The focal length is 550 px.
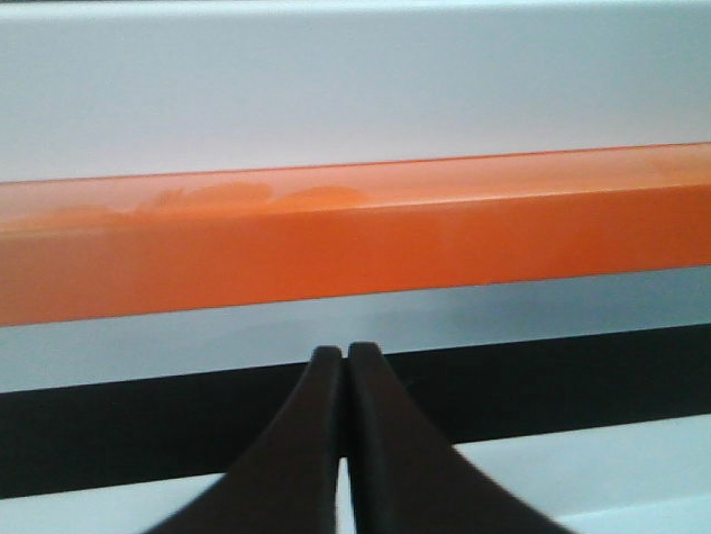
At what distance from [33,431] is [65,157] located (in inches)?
4.07

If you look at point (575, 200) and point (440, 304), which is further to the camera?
point (440, 304)

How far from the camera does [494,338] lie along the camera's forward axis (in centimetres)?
17.2

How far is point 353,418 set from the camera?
100 millimetres

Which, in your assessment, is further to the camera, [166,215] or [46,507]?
[46,507]

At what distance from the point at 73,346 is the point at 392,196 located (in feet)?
0.324

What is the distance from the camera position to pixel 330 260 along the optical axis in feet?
0.411

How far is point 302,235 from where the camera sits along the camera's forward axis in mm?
122

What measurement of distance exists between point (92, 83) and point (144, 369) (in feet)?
0.272

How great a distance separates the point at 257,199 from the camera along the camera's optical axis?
125 millimetres

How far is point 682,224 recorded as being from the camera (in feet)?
0.450

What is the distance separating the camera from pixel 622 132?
0.148 m

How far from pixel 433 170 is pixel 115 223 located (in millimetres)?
75

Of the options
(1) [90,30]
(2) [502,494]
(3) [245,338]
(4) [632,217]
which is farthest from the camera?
(3) [245,338]

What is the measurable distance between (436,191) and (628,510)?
5.01 inches

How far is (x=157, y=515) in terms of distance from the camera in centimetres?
17.7

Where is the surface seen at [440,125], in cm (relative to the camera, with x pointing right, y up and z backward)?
(2.1, 3.5, -13.8)

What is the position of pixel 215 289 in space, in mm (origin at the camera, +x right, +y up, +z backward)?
(-31, -5, -124)

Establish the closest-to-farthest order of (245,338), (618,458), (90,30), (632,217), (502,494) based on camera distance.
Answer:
(502,494) < (90,30) < (632,217) < (245,338) < (618,458)

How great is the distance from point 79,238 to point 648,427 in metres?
0.198

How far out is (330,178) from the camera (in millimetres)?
135

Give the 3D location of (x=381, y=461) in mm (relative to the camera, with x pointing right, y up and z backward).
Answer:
(3, -26, -75)

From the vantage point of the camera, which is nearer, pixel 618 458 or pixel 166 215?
pixel 166 215
